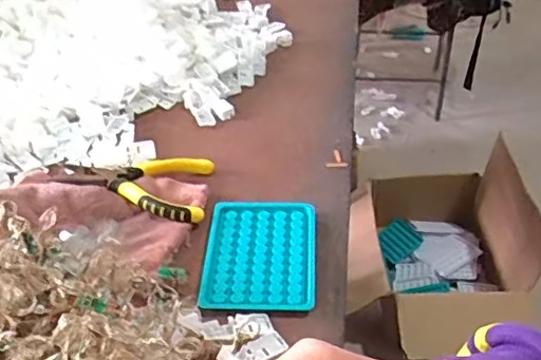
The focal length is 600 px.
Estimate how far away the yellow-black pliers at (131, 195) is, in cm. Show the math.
Edge pixels: (47, 173), (204, 210)
Actual size across the view ≈ 16.0 cm
Size in pixels = √((204 - 47)² + (210 - 173)²) = 161 px
Depth = focal length × actual size / size in pixels = 600 × 16.0 / 161 = 59.6 cm
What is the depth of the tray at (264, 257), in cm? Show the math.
Edge pixels: (203, 259), (316, 259)
Actual size across the view ≈ 10.1 cm
Size in pixels = 316 - 203 = 113 px
Depth = focal length × actual size / size in pixels = 600 × 10.1 / 113 = 53.6 cm
